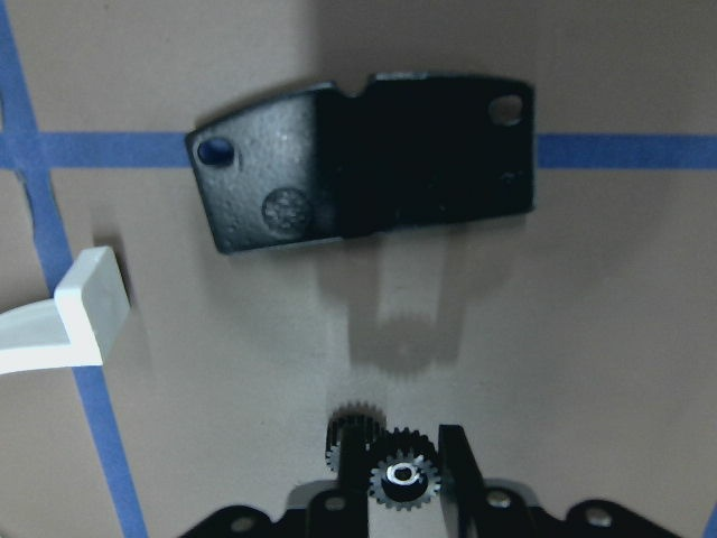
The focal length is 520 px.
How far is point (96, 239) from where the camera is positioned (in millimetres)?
153

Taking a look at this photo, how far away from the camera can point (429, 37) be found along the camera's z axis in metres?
0.13

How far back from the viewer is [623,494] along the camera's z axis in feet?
0.68

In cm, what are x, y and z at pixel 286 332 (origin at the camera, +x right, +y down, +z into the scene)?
(-2.5, 2.0, 16.9)

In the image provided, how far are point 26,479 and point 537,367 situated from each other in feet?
0.64

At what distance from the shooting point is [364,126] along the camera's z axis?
12.9 centimetres

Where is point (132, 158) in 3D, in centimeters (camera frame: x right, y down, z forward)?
(-6.3, -3.1, 14.3)

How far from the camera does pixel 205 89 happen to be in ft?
0.44

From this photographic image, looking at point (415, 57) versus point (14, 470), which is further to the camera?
point (14, 470)

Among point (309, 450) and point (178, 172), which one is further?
point (309, 450)

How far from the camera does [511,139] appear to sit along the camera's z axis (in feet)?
0.43

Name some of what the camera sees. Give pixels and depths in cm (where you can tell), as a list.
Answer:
- flat black block (359, 156): 13.3 cm
- small black bearing gear (401, 476): 15.4 cm
- thin white arc strip (56, 318)

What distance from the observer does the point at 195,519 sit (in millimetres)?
208

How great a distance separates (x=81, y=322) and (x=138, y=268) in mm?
27

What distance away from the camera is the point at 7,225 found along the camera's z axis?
0.15 meters

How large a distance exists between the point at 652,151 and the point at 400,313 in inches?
3.40

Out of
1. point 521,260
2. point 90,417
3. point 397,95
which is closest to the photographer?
point 397,95

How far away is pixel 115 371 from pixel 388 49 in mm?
134
